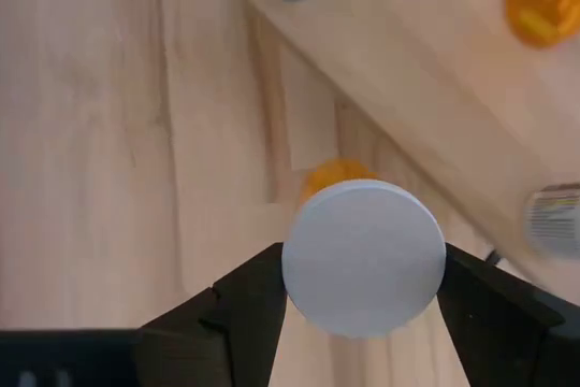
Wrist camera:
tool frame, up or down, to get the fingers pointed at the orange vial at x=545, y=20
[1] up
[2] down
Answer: [1] up
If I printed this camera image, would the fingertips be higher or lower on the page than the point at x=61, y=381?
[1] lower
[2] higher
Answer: [2] higher
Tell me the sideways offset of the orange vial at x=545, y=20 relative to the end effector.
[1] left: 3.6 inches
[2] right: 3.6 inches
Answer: [2] right: 3.6 inches
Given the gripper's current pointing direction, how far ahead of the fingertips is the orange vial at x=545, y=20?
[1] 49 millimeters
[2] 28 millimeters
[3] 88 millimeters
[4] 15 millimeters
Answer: [3] 88 millimeters
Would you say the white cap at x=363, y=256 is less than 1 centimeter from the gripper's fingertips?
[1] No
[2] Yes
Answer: [1] No
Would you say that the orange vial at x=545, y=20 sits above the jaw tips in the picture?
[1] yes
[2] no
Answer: [1] yes
